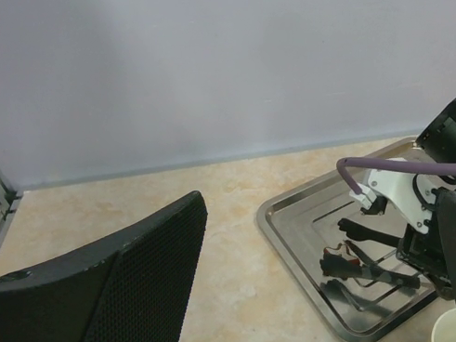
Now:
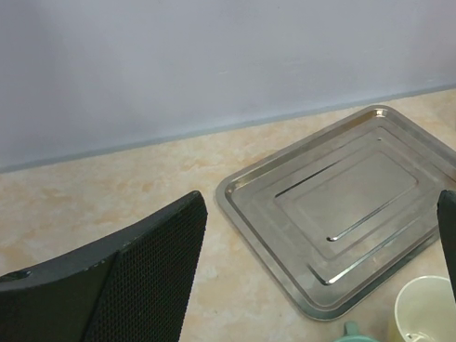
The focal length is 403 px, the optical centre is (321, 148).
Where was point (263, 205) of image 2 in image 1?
[301, 229]
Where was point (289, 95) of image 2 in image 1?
[328, 124]
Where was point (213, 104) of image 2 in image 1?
[256, 130]
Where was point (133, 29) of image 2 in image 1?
[190, 58]
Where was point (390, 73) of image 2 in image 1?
[427, 107]
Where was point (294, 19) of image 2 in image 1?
[338, 53]
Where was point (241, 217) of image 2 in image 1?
[280, 240]
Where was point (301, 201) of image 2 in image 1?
[338, 227]
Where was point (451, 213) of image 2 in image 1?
on the gripper
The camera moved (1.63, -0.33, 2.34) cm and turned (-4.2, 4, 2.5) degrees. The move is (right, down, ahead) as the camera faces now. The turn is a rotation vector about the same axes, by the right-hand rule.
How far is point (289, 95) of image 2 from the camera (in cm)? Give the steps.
Match in image 1: (328, 124)
Lens distortion: small
Without the rotation = (328, 124) rotated by (4.2, -4, -2.5) degrees = (298, 94)
Disparity in x = 298 - 289 = 9 px, too small to triangulate
Estimated depth ≈ 71.6 cm
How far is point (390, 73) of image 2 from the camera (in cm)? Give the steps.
Match in image 1: (427, 107)
Lens distortion: small
Without the rotation = (427, 107) rotated by (4.2, -4, -2.5) degrees = (396, 74)
Disparity in x = 396 - 390 = 6 px, too small to triangulate
Estimated depth ≈ 76.3 cm
